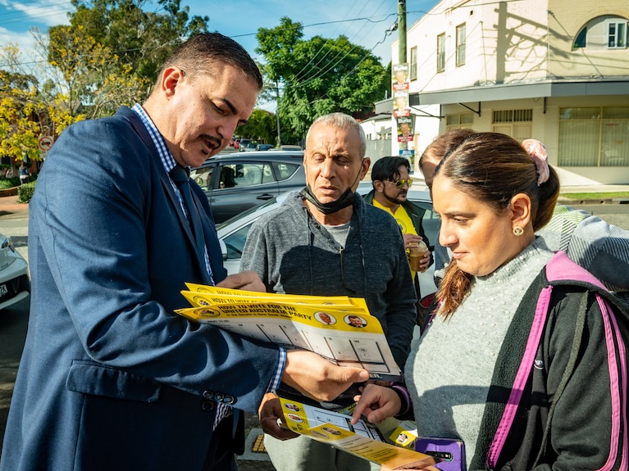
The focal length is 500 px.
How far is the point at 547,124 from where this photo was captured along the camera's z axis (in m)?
19.0

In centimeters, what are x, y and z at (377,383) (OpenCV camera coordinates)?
(24, 55, 187)

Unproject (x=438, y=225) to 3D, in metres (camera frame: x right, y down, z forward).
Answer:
(1.19, -0.09, 4.80)

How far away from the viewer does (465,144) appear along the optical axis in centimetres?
161

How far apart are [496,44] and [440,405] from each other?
66.2 feet

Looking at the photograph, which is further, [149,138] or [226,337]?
[149,138]

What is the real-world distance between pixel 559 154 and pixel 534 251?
2018 cm

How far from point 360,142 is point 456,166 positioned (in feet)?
3.37

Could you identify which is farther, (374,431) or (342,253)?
(342,253)

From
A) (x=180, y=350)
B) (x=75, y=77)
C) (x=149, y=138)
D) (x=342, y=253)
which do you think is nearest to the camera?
(x=180, y=350)

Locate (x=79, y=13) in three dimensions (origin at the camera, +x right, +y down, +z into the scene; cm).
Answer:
(-1546, -1461, 3359)

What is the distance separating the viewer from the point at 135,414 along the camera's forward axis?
1.42 meters

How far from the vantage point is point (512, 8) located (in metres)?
18.5

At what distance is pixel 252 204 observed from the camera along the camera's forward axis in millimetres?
8390

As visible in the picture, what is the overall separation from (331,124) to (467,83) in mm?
19719

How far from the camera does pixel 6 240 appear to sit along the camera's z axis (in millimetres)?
6328

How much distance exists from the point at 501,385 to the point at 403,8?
53.9 ft

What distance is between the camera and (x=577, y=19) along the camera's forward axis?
59.9ft

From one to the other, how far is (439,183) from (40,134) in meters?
21.8

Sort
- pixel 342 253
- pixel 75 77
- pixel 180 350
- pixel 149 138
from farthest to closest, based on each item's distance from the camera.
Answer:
pixel 75 77 > pixel 342 253 > pixel 149 138 > pixel 180 350

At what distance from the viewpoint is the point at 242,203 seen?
332 inches

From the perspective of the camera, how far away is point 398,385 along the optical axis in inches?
75.2

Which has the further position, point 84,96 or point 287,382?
point 84,96
